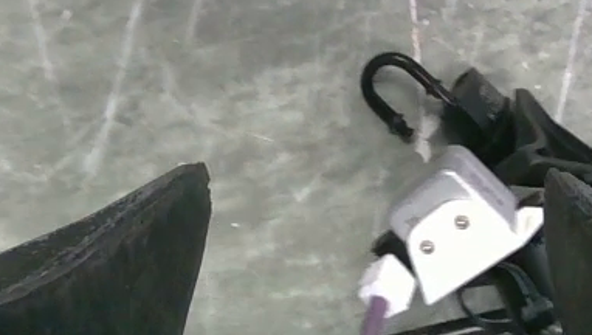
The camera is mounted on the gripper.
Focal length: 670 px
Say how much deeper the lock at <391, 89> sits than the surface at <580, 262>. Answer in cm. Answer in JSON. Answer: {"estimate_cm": 30.2}
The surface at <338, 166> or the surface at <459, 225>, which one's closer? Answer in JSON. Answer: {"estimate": "surface at <459, 225>"}
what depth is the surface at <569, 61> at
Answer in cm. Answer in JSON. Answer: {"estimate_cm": 45.5}
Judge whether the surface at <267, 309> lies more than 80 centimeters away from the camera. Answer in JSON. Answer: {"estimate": false}
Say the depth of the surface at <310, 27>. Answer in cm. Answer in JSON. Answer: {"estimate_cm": 40.0}
